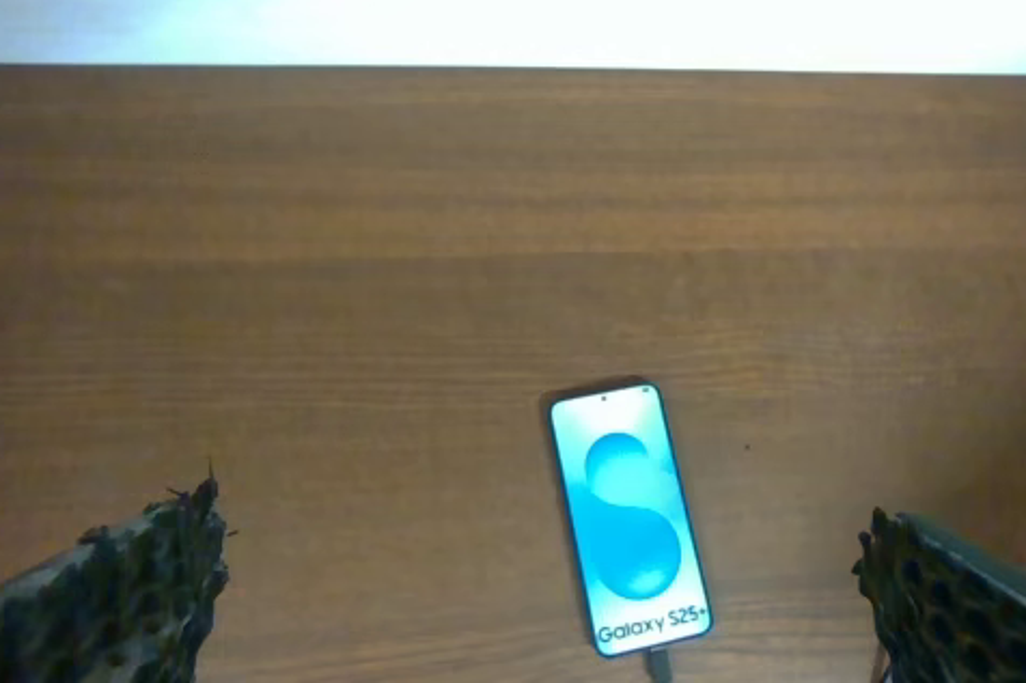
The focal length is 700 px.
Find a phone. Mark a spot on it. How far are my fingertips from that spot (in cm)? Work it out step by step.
Where the fingertips would meet: at (550, 544), depth ≈ 9.5 cm
Phone: at (611, 434), depth ≈ 45.7 cm
Ahead = object depth − fingertip depth = 45.7 − 9.5 = 36.2 cm
Right of the fingertips ≈ 3.6 cm
Down from the fingertips ≈ 5.6 cm
Total distance = √(ahead² + right² + down²) = √(36.2² + 3.6² + 5.6²) = 36.8 cm
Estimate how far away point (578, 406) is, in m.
0.461
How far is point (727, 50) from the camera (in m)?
0.527
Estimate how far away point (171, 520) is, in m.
0.089
